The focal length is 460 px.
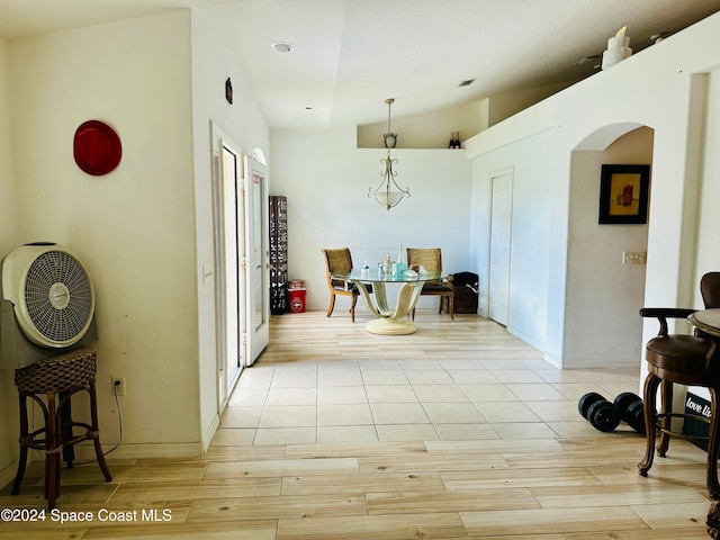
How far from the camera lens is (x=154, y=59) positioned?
2498 millimetres

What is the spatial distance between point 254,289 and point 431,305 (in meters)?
3.67

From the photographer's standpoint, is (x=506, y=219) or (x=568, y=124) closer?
(x=568, y=124)

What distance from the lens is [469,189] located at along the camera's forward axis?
7.38m

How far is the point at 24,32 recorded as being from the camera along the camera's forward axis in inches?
93.8

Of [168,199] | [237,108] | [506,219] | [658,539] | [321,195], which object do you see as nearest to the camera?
[658,539]

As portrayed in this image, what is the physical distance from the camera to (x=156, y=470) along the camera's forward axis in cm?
254

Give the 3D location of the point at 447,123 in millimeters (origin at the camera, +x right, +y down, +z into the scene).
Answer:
(1403, -2363, 7473)

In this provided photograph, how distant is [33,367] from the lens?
7.07ft

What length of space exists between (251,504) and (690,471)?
2.39 m

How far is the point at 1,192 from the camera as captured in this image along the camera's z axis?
2391 millimetres

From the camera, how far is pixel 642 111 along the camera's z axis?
332 cm

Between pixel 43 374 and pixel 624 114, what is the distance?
4.08 meters

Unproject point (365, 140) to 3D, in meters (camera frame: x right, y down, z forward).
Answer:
(0.08, -2.08, 7.44)

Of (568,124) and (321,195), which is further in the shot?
(321,195)

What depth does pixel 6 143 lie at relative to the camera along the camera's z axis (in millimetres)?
2445

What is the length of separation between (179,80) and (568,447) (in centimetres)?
312

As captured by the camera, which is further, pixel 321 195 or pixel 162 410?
pixel 321 195

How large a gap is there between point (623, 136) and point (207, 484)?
4.40 m

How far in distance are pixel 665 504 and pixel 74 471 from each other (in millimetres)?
3067

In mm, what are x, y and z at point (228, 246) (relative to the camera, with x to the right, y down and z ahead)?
(-1183, -208, 4191)

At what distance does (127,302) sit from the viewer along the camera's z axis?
8.52 ft

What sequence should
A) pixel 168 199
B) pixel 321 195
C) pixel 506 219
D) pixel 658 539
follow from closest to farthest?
1. pixel 658 539
2. pixel 168 199
3. pixel 506 219
4. pixel 321 195
